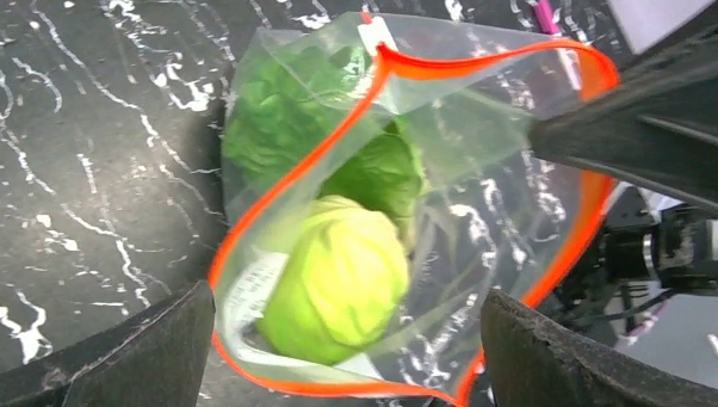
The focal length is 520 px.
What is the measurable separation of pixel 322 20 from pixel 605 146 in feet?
1.03

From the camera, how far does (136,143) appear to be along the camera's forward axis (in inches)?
14.03

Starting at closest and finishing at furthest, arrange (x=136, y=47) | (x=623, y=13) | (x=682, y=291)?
1. (x=136, y=47)
2. (x=682, y=291)
3. (x=623, y=13)

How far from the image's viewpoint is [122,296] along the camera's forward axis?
336 millimetres

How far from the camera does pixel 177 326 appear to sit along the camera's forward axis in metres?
0.12

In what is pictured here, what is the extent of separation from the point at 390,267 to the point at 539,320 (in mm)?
157

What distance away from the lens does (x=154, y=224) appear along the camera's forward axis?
1.162 ft

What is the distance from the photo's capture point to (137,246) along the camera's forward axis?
346 millimetres

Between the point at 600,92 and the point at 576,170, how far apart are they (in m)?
0.03

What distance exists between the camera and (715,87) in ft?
0.56

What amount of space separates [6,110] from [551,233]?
1.071ft

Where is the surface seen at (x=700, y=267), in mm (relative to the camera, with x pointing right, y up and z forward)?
(311, -59, 468)

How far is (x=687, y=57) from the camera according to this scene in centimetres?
17.5

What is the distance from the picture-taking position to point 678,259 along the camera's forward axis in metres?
0.48

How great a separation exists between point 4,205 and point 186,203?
0.11 meters

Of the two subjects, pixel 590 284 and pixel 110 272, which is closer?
pixel 110 272

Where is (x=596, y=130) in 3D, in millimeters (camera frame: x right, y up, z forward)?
(84, 26, 185)

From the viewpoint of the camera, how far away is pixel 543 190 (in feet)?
0.70

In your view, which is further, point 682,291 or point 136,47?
point 682,291

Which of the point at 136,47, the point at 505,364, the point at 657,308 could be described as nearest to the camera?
the point at 505,364

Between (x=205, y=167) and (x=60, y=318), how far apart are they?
0.14m

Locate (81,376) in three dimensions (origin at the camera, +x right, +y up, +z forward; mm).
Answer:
(-45, -28, 81)

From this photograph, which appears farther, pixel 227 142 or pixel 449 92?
pixel 227 142
